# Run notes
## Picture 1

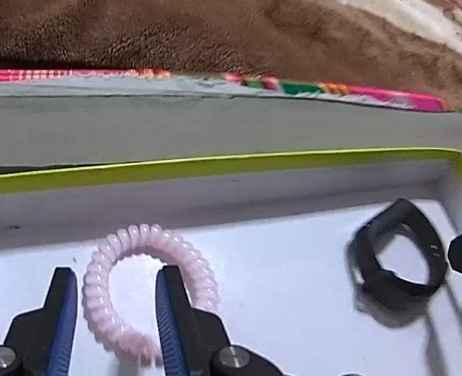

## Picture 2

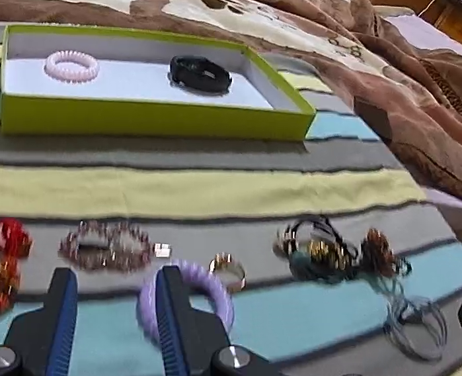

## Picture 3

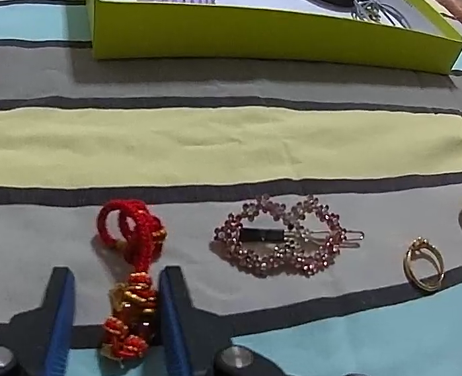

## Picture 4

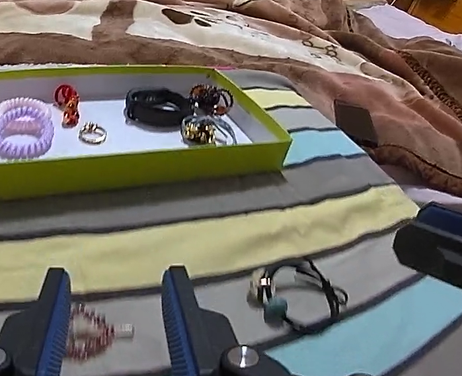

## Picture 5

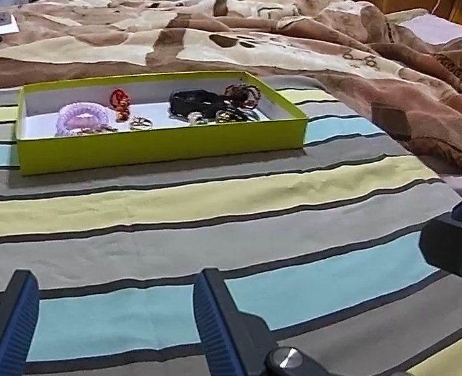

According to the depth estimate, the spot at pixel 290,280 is 25.3 centimeters from the camera.
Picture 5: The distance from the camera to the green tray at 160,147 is 34.7 centimeters.
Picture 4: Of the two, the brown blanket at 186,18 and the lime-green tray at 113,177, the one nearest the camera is the lime-green tray.
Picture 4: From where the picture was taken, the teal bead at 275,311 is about 23.2 centimeters away.
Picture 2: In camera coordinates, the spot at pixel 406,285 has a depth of 28.8 centimeters.
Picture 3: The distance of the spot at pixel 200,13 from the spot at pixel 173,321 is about 14.8 centimeters.
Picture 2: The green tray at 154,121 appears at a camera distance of 30.3 centimeters.
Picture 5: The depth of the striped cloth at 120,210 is 28.7 centimeters.
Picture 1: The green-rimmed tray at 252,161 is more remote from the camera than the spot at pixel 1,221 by 3.5 centimeters.
